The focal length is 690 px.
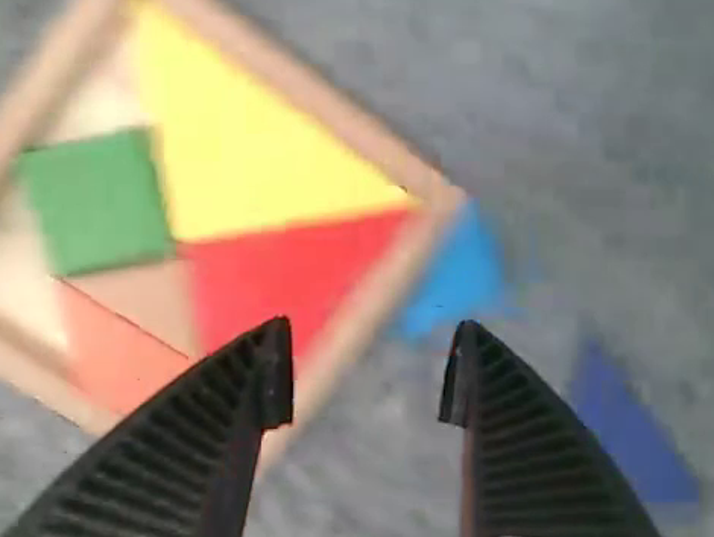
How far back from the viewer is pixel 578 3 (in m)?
0.200

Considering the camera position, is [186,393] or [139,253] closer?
[186,393]

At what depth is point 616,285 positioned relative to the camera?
0.720 feet

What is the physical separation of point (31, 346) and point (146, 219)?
2.15 inches

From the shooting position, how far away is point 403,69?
0.200m

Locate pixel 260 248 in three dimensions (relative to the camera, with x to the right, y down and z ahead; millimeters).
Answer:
(-28, -6, 199)

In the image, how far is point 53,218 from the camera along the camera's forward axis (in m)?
0.191

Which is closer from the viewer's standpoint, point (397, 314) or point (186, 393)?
point (186, 393)

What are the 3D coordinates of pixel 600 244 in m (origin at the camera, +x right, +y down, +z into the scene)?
(0.075, -0.008, 0.216)

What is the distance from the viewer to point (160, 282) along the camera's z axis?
0.203 m

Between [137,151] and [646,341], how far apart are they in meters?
0.166

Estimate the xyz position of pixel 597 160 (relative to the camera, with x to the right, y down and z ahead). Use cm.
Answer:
(7.2, -3.3, 21.1)

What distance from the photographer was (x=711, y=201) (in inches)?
8.51

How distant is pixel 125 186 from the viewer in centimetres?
19.0

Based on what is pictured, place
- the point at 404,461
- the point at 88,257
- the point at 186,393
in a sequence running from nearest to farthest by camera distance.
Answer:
the point at 186,393
the point at 88,257
the point at 404,461

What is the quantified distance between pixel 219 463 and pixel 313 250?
4.42 inches

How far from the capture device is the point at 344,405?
0.221 metres

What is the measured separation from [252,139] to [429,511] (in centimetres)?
13.3

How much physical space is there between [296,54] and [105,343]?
0.103 metres

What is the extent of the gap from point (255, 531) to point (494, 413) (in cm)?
14.9

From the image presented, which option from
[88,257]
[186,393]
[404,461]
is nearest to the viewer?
[186,393]

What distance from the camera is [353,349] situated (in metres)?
0.208
